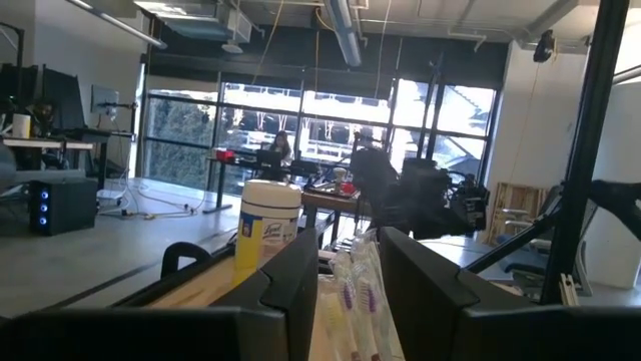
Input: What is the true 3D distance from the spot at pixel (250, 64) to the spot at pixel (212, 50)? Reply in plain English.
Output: The distance separating the spot at pixel (250, 64) and the spot at pixel (212, 50) is roughly 2.2 ft.
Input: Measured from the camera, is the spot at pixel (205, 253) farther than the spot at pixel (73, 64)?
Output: No
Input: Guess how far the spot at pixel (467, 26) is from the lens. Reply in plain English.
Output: Relative to the camera, the spot at pixel (467, 26) sits at a depth of 14.0 ft.
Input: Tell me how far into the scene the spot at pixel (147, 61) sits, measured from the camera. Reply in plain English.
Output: In camera coordinates, the spot at pixel (147, 61) has a depth of 16.9 ft.
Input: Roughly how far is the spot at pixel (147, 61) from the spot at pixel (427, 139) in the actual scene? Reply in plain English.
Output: The actual distance between the spot at pixel (147, 61) and the spot at pixel (427, 139) is close to 14.8 ft.
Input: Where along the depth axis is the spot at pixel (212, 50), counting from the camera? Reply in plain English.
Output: Measured from the camera, the spot at pixel (212, 50) is 16.4 ft away.
